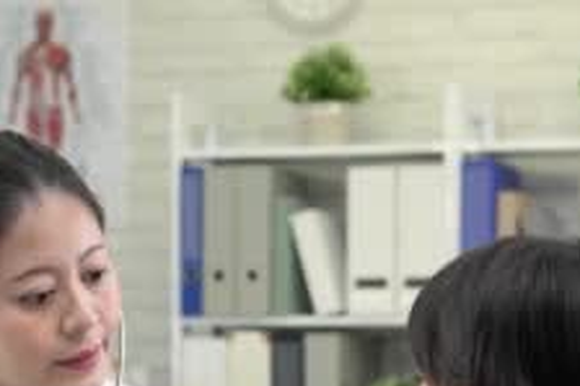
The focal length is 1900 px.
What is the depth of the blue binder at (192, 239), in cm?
450.8
